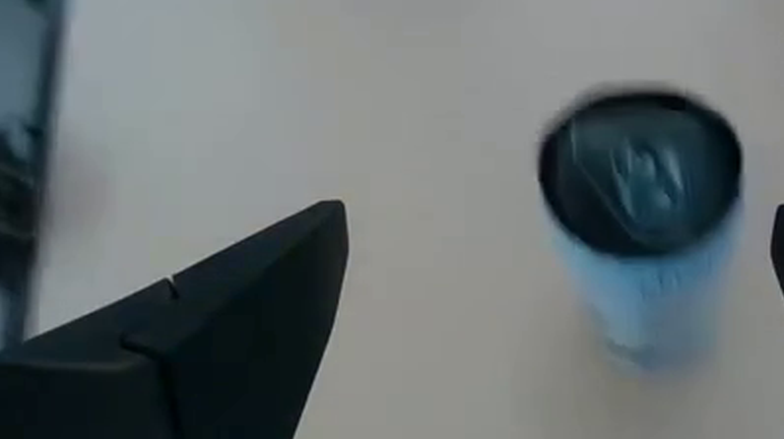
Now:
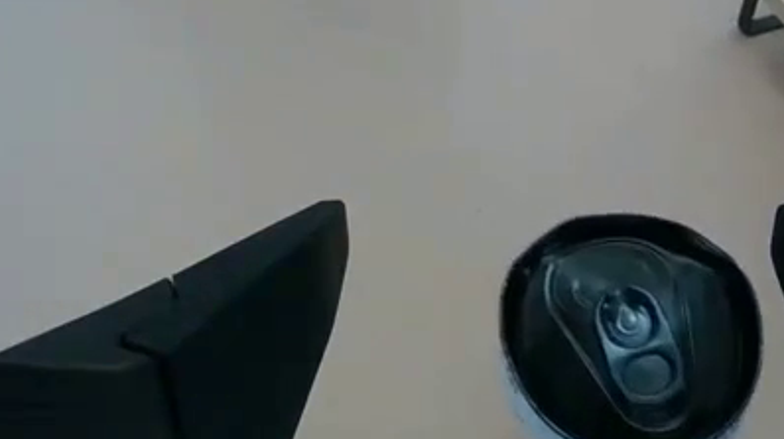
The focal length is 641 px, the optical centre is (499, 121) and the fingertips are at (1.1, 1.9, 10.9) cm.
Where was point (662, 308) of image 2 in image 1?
[664, 154]
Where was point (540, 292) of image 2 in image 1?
[569, 151]
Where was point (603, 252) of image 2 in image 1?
[618, 120]
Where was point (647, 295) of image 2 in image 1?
[652, 146]
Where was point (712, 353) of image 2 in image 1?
[704, 183]
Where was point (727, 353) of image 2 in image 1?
[716, 182]
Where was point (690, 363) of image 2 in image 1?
[685, 198]
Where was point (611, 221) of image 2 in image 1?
[625, 96]
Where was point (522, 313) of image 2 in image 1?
[558, 170]
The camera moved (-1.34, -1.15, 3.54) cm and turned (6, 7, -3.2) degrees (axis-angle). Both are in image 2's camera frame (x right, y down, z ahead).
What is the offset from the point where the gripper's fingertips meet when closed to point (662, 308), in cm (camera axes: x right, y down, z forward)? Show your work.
Match in image 1: (664, 154)
Lens distortion: small
Corrected for the turn = (664, 154) rotated by (-6, -7, 3.2) degrees = (580, 227)
Shift in x = 580 - 662 = -82 px
Pixels from centre = 580 - 499 = 81 px
Depth = (focal length * move right - pixels from centre * move ahead) / shift = (641 * (-1.34) - 81 * 3.54) / (-82) = (-858.94 - 286.74) / (-82) = -1145.68 / (-82) = 14.0 cm
Right of the camera = (x - centre x) * depth / focal length = (662 - 499) * 14.0 / 641 = 3.6 cm
Down from the camera = (y - centre y) * depth / focal length = (308 - 121) * 14.0 / 641 = 4.1 cm
Offset = (right, down, depth) - fingertips = (3.6, 4.1, 14.0) - (1.1, 1.9, 10.9) = (2.5, 2.2, 3.1) cm
Between the fingers? no
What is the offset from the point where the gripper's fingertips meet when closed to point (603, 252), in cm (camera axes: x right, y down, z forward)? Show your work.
Match in image 1: (618, 120)
Lens distortion: small
Corrected for the turn = (618, 120) rotated by (-6, -7, 3.2) degrees = (537, 191)
Shift in x = 537 - 603 = -66 px
Pixels from centre = 537 - 499 = 38 px
Depth = (focal length * move right - pixels from centre * move ahead) / shift = (641 * (-1.34) - 38 * 3.54) / (-66) = (-858.94 - 134.52) / (-66) = -993.46 / (-66) = 15.1 cm
Right of the camera = (x - centre x) * depth / focal length = (603 - 499) * 15.1 / 641 = 2.4 cm
Down from the camera = (y - centre y) * depth / focal length = (252 - 121) * 15.1 / 641 = 3.1 cm
Offset = (right, down, depth) - fingertips = (2.4, 3.1, 15.1) - (1.1, 1.9, 10.9) = (1.3, 1.2, 4.2) cm
Between the fingers? no
